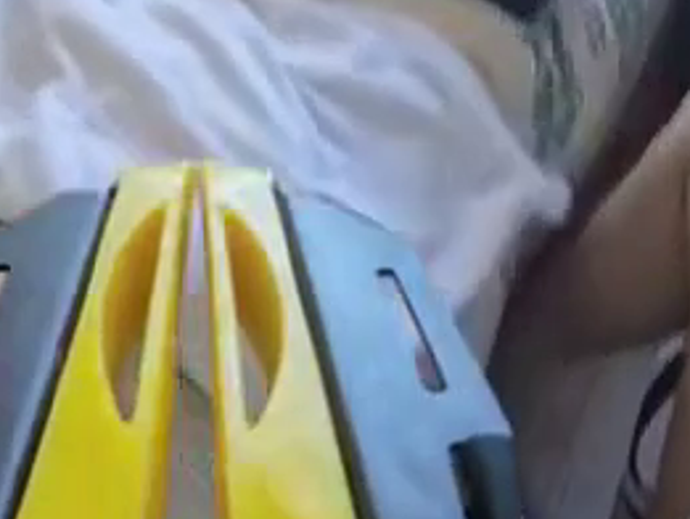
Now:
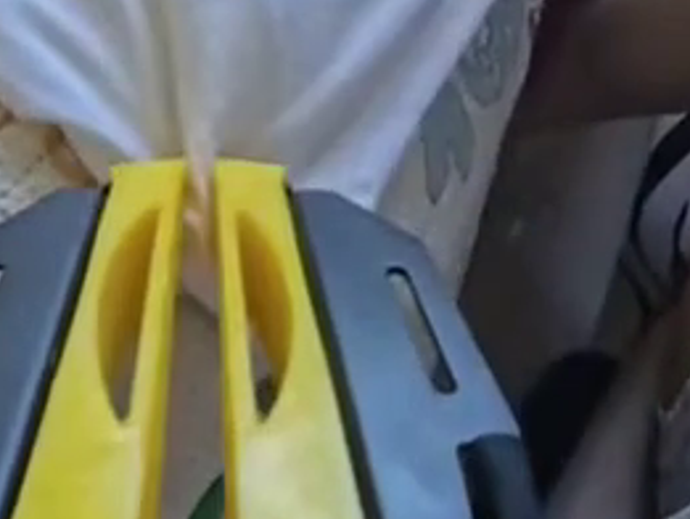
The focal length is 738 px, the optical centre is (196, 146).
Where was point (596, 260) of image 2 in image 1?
[596, 481]
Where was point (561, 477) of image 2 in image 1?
out of view
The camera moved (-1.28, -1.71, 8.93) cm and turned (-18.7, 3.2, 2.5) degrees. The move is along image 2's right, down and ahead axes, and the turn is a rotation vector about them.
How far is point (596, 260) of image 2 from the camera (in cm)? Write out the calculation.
In image 1: (596, 481)
Lens distortion: too large to triangulate
Depth ≈ 70.8 cm
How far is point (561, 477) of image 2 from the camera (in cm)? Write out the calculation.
In image 1: out of view, so can't triangulate
Depth ≈ 51.9 cm
